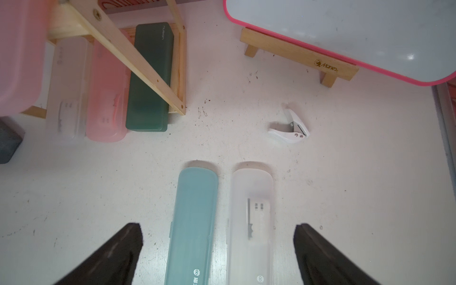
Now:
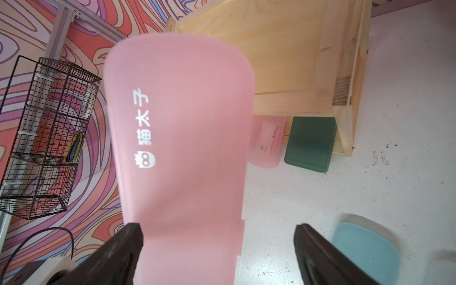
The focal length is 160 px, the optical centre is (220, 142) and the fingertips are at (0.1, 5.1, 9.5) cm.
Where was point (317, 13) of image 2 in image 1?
out of view
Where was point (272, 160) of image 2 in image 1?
[117, 131]
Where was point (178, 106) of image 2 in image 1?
out of view
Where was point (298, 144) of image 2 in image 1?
[137, 108]
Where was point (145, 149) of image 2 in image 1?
out of view
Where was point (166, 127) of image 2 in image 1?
out of view
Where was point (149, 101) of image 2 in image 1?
out of view
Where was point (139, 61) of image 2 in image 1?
out of view
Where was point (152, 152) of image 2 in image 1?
out of view
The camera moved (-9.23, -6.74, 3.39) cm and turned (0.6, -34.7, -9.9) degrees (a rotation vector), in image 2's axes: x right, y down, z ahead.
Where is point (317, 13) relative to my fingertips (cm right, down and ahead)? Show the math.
Same point in image 1: out of view, so can't triangulate
Depth ≈ 13.1 cm
Right of the camera ≈ 8.0 cm
Down from the camera ≈ -9.9 cm
Offset = (right, down, depth) - fingertips = (8.0, -9.9, 13.1) - (0.1, 5.1, 9.5) = (7.9, -15.0, 3.6) cm
Would closing now pinch that exact spot? no
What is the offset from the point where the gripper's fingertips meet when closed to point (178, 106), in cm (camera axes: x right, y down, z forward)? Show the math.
Same point in image 1: out of view, so can't triangulate
Depth ≈ 8.6 cm
Right of the camera = (x - centre x) · depth / focal length = (178 - 220) · 8.6 / 160 = -2.3 cm
Down from the camera = (y - centre y) · depth / focal length = (106 - 142) · 8.6 / 160 = -1.9 cm
Offset = (right, down, depth) - fingertips = (-2.3, -1.9, 8.6) - (0.1, 5.1, 9.5) = (-2.4, -7.0, -0.9) cm
Would closing now pinch that exact spot? no
